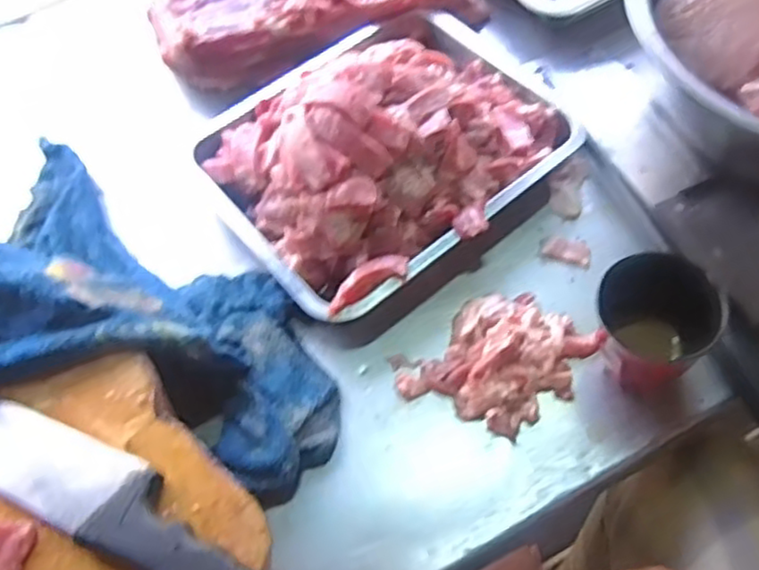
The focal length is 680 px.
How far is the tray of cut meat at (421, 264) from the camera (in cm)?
60.3
